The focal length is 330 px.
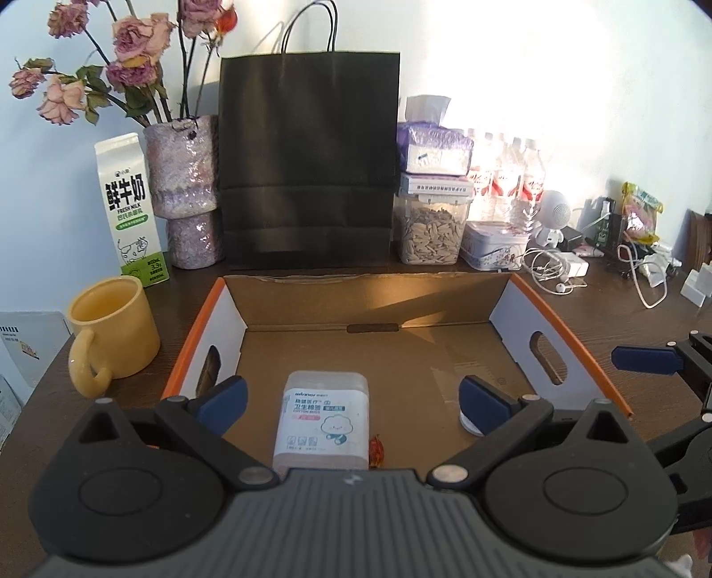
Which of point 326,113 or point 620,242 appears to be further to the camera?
point 620,242

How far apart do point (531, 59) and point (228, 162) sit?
58.7cm

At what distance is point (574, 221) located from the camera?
648mm

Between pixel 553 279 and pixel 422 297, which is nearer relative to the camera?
pixel 422 297

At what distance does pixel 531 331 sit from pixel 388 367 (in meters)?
0.16

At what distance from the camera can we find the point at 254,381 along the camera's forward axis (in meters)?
0.30

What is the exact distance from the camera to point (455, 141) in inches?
16.42

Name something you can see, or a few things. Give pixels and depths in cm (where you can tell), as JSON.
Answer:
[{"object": "open cardboard box", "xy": [401, 356], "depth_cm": 34.1}, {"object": "clear cotton-bud case", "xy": [323, 423]}, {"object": "yellow mug", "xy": [114, 329], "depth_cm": 25.9}]

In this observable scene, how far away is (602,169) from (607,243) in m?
0.18

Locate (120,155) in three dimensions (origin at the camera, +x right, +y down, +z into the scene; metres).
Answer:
(-0.324, -0.197, 0.348)

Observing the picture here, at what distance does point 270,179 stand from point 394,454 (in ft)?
1.27

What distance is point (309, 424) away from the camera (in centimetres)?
21.3

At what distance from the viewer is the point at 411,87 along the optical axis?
1.586ft

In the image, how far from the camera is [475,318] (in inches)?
15.26

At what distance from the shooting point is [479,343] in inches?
14.04

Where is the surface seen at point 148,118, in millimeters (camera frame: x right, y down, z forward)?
(-329, -288, 402)

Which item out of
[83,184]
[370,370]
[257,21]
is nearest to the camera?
[370,370]

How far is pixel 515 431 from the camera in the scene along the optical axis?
0.07 metres
